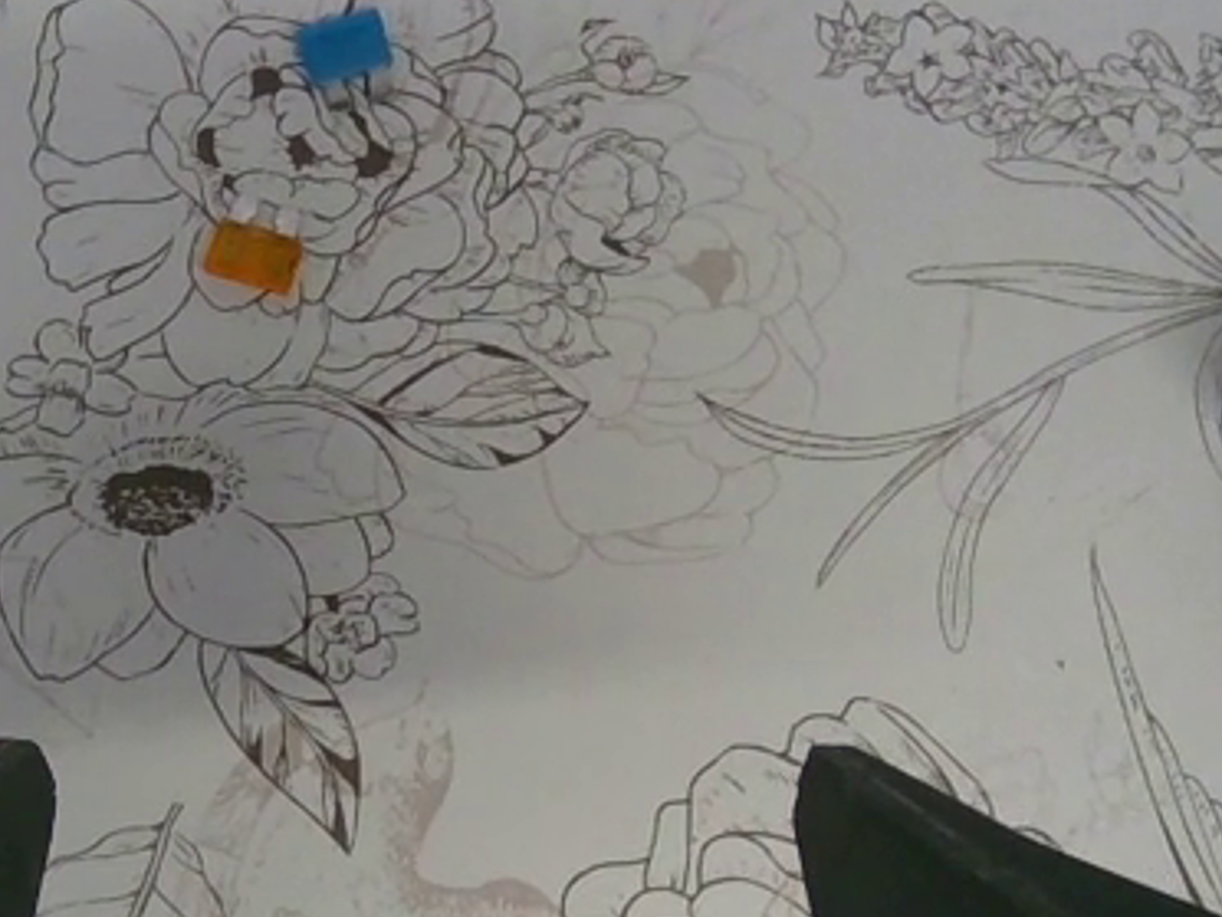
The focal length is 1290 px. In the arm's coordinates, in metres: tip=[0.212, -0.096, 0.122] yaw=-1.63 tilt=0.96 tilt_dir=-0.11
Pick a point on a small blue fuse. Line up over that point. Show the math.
Small blue fuse: at (343, 50)
Going straight down, the gripper lands at: (358, 746)
Gap right in the image ≈ -0.005 m
Gap up in the image ≈ 0.148 m
Image right, in the arm's axes = (cos(yaw), sin(yaw)) = (cos(-1.63), sin(-1.63)) = (-0.059, -0.998)
Image up, in the arm's axes = (-sin(yaw), cos(yaw)) = (0.998, -0.059)
Move = gap right · image right + gap up · image up = -0.005 · (-0.059, -0.998) + 0.148 · (0.998, -0.059) = (0.148, -0.004) m
New position = tip + move = (0.212, -0.096) + (0.148, -0.004) = (0.360, -0.100) m
Length of the move = √(0.148² + (-0.004)²) = 0.148 m
Lined up before moving (within 0.02 m)? 0.148 ≥ 0.02, so no
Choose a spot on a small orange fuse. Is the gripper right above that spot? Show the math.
Small orange fuse: at (248, 254)
Going straight down, the gripper lands at: (358, 746)
Gap right in the image ≈ -0.024 m
Gap up in the image ≈ 0.104 m
Image right, in the arm's axes = (cos(yaw), sin(yaw)) = (cos(-1.63), sin(-1.63)) = (-0.059, -0.998)
Image up, in the arm's axes = (-sin(yaw), cos(yaw)) = (0.998, -0.059)
Move = gap right · image right + gap up · image up = -0.024 · (-0.059, -0.998) + 0.104 · (0.998, -0.059) = (0.105, 0.018) m
New position = tip + move = (0.212, -0.096) + (0.105, 0.018) = (0.317, -0.078) m
Length of the move = √(0.105² + 0.018²) = 0.107 m
Lined up (within 0.02 m)? 0.107 ≥ 0.02, so no
